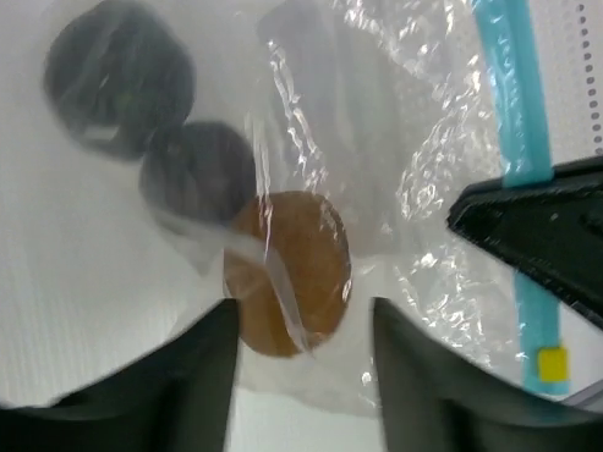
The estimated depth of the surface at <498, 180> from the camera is 6 inches.
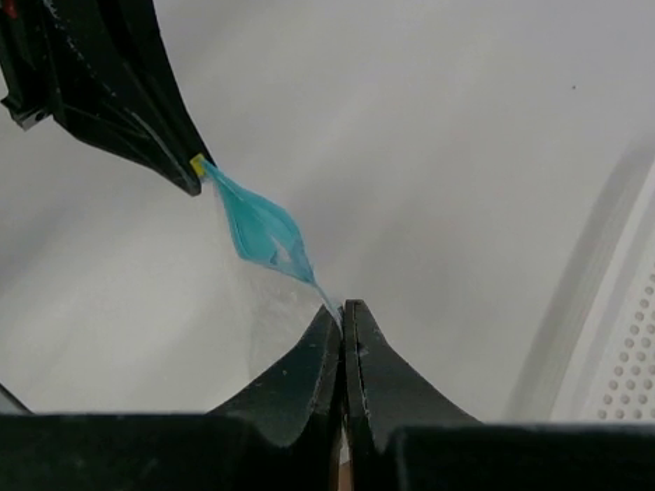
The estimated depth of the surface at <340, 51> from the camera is 23 inches.
